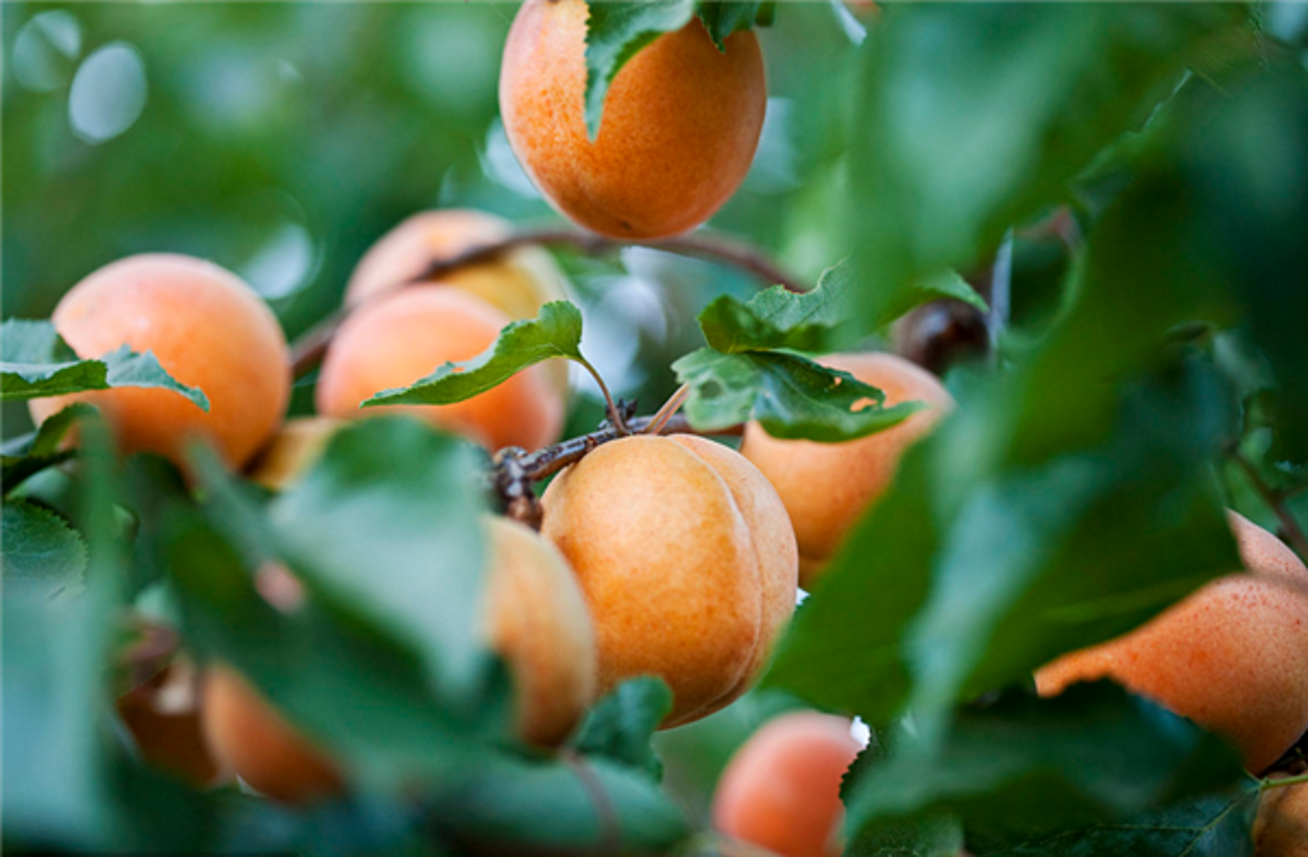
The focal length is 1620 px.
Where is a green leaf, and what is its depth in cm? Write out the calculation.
Location: (1016, 557)
Opposite edges: (772, 683), (1226, 439)
Apparent size = sqrt((1226 - 772)**2 + (683 - 439)**2) = 515 px
Actual size ~ 6.8 cm
Distance from the camera = focal length * actual size / apparent size = 1620 * 6.8 / 515 = 21.4 cm
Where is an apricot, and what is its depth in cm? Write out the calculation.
Location: (676, 563)
Opposite edges: (620, 441), (737, 694)
Apparent size = sqrt((737 - 620)**2 + (694 - 441)**2) = 279 px
Actual size ~ 4.9 cm
Distance from the camera = focal length * actual size / apparent size = 1620 * 4.9 / 279 = 28.5 cm
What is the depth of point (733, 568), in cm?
28.8
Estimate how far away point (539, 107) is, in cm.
32.8
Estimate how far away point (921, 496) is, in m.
0.218
